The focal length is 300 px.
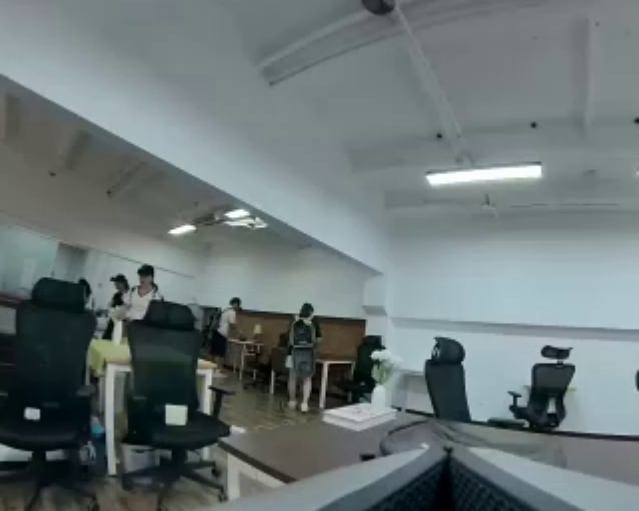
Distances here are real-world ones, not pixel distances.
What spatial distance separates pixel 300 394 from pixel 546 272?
384.7cm

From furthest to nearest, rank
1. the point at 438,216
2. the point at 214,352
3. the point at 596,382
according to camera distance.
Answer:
the point at 214,352 → the point at 438,216 → the point at 596,382

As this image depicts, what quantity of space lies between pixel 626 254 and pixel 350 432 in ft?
12.975

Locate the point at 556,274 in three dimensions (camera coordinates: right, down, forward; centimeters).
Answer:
(288.7, 15.5, 295.9)

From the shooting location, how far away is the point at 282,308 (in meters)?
5.648

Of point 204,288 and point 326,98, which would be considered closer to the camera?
point 326,98

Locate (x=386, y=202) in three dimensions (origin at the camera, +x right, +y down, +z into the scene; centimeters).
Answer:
(96.3, -81.2, 451.8)

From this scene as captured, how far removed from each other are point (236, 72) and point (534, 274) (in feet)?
12.943

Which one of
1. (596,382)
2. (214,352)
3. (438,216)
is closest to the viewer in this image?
(596,382)

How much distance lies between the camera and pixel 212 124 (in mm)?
2601

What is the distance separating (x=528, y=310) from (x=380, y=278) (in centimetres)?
219.4

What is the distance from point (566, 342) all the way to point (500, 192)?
7.096 feet

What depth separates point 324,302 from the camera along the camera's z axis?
516.8cm

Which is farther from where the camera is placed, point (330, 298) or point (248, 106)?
point (330, 298)

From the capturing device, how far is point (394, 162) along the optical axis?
3.618m

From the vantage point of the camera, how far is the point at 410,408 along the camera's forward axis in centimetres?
380.3

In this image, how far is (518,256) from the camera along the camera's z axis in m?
3.351

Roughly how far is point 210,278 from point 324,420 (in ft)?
19.990

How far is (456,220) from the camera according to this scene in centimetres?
407.7

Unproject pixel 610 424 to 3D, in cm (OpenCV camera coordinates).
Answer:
(324.8, 198.5, 203.1)

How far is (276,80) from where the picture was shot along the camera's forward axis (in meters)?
2.885

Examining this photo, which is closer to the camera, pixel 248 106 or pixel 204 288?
pixel 248 106

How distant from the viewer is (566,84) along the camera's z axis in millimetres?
1946
